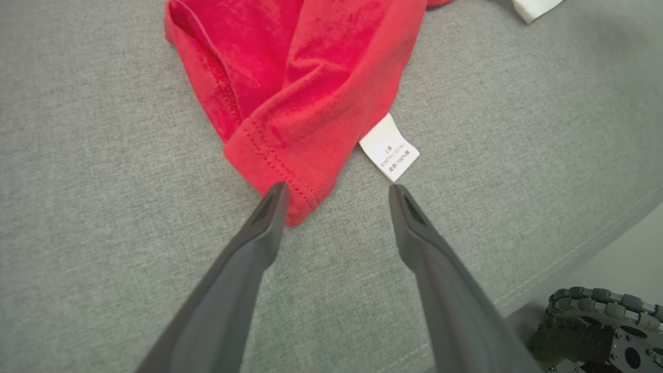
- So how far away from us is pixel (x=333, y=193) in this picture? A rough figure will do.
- 14 cm
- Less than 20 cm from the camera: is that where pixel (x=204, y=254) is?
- yes
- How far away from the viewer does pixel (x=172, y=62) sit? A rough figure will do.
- 15 cm
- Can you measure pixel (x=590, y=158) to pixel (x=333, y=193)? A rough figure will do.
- 19 cm
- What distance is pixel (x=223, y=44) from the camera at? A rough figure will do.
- 13 cm
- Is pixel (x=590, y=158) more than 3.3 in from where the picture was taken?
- yes
